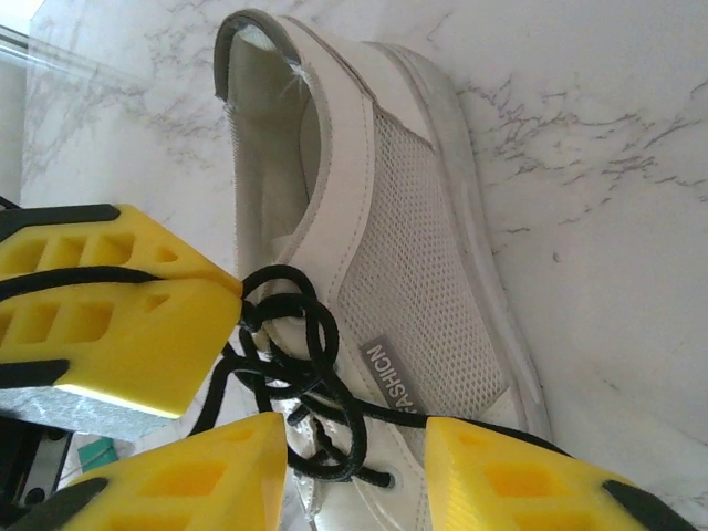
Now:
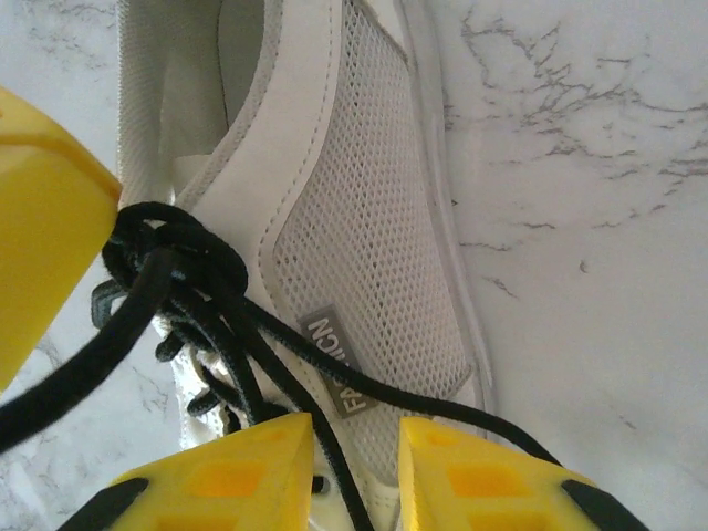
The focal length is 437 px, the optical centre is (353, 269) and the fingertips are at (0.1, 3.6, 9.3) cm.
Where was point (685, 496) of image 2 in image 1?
[675, 447]
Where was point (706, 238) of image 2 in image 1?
[646, 219]
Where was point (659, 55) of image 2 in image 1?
[587, 85]
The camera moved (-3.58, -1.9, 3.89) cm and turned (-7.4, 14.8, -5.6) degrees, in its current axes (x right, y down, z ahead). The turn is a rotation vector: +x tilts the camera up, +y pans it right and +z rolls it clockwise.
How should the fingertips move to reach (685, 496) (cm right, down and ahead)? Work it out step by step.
Same point in image 1: (675, 447)
Lens distortion: small
Corrected for the turn = (675, 447) rotated by (7.4, -14.8, 5.6) degrees = (504, 386)
Shift in x = 504 - 685 = -181 px
Pixels from centre = 504 - 353 = 151 px
Depth = (focal length * move right - pixels from centre * move ahead) / shift = (437 * (-3.58) - 151 * 3.89) / (-181) = (-1564.46 - 587.39) / (-181) = -2151.85 / (-181) = 11.9 cm
Right of the camera = (x - centre x) * depth / focal length = (685 - 353) * 11.9 / 437 = 9.0 cm
Down from the camera = (y - centre y) * depth / focal length = (496 - 269) * 11.9 / 437 = 6.2 cm
From the fingertips = (right, down, depth) - fingertips = (9.0, 6.2, 11.9) - (0.1, 3.6, 9.3) = (8.9, 2.6, 2.6) cm
Would closing now pinch that exact spot? no
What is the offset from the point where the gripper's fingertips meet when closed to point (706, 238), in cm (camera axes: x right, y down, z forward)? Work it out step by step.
Same point in image 1: (646, 219)
Lens distortion: small
Corrected for the turn = (646, 219) rotated by (7.4, -14.8, 5.6) degrees = (513, 191)
Shift in x = 513 - 706 = -193 px
Pixels from centre = 513 - 353 = 160 px
Depth = (focal length * move right - pixels from centre * move ahead) / shift = (437 * (-3.58) - 160 * 3.89) / (-193) = (-1564.46 - 622.4) / (-193) = -2186.86 / (-193) = 11.3 cm
Right of the camera = (x - centre x) * depth / focal length = (706 - 353) * 11.3 / 437 = 9.1 cm
Down from the camera = (y - centre y) * depth / focal length = (238 - 269) * 11.3 / 437 = -0.8 cm
From the fingertips = (right, down, depth) - fingertips = (9.1, -0.8, 11.3) - (0.1, 3.6, 9.3) = (9.0, -4.4, 2.0) cm
Would closing now pinch that exact spot? no
